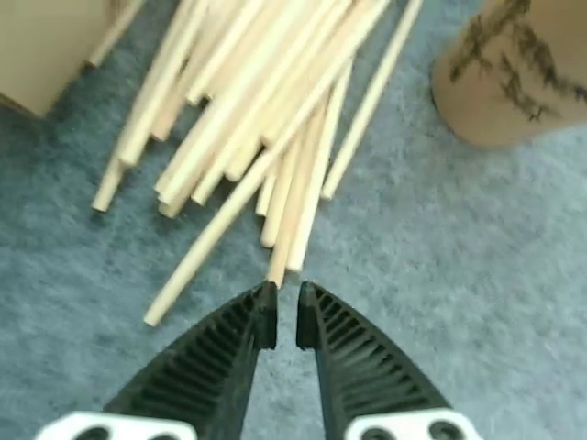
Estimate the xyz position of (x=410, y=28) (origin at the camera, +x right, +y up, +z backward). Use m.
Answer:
(0.047, 0.085, -0.183)

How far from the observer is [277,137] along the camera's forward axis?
0.481ft

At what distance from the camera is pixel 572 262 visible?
184mm

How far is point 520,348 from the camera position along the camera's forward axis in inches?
6.68

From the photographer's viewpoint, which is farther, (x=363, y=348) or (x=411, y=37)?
(x=411, y=37)

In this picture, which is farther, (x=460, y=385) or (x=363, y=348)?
(x=460, y=385)

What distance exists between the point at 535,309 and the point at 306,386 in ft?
0.337

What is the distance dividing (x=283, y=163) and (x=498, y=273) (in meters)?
0.100

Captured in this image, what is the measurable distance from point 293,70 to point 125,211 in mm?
81

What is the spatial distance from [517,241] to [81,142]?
6.88 inches

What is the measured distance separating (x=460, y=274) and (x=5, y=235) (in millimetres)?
162

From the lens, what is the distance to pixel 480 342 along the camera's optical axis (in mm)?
165

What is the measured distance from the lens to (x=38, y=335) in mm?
127

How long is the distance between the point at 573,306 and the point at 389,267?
88 millimetres

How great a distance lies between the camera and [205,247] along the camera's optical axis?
13.7 cm

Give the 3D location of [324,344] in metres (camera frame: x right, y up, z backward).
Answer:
(0.005, -0.030, -0.100)

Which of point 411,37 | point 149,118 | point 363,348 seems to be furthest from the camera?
point 411,37

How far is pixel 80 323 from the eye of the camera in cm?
13.0

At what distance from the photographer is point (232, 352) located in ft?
0.322

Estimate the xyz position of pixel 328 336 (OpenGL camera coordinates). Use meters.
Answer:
(0.006, -0.029, -0.103)

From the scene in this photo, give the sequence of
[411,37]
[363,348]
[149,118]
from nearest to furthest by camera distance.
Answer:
[363,348], [149,118], [411,37]

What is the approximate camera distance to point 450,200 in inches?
6.81

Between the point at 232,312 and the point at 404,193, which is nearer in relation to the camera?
the point at 232,312
